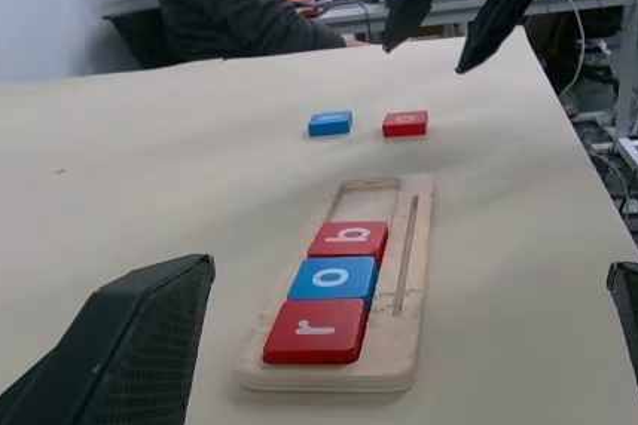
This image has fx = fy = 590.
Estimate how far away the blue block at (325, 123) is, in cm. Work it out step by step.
Physical span ≈ 3.0 cm
Endpoints: (309, 125), (351, 122)
Apparent span = √((351 - 309)² + (125 - 122)²) = 42 px
Depth = focal length × physical span / apparent span = 590 × 3.0 / 42 = 42.1 cm
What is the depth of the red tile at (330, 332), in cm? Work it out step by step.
Physical span ≈ 3.0 cm
Endpoints: (271, 332), (363, 332)
Apparent span = 363 - 271 = 92 px
Depth = focal length × physical span / apparent span = 590 × 3.0 / 92 = 19.2 cm
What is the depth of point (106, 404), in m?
0.062
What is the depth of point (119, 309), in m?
0.071
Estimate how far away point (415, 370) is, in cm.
18.0
